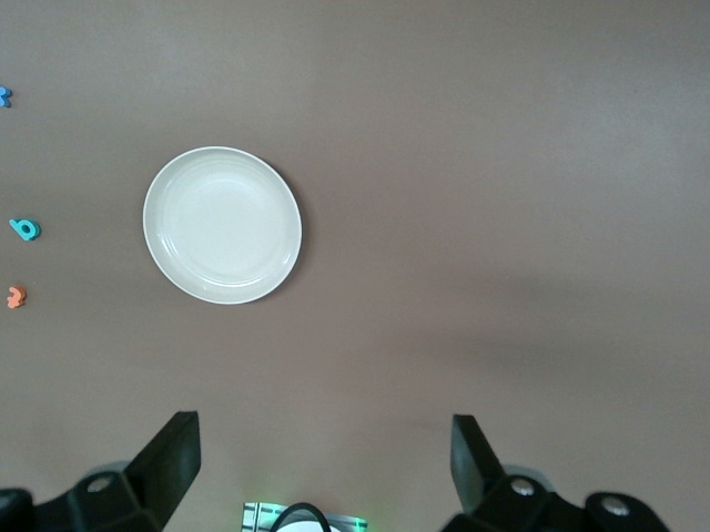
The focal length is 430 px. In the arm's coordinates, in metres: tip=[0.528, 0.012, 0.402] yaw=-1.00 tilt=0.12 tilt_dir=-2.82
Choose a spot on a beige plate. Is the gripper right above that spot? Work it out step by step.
Beige plate: pixel (222, 225)
Going straight down, the gripper lands at: (355, 240)
Offset right in the picture ~ -0.171 m
Offset up in the picture ~ 0.022 m
Picture right, in the arm's axes = (cos(yaw), sin(yaw)) = (cos(-1.00), sin(-1.00)) = (0.540, -0.841)
Picture up, in the arm's axes = (-sin(yaw), cos(yaw)) = (0.841, 0.540)
Move = offset right * picture right + offset up * picture up = -0.171 * (0.540, -0.841) + 0.022 * (0.841, 0.540) = (-0.074, 0.156) m
Goal = tip + move = (0.528, 0.012) + (-0.074, 0.156) = (0.454, 0.168) m
Distance to move = sqrt((-0.074)**2 + 0.156**2) = 0.173 m
Lined up (within 0.02 m)? 0.173 >= 0.02, so no
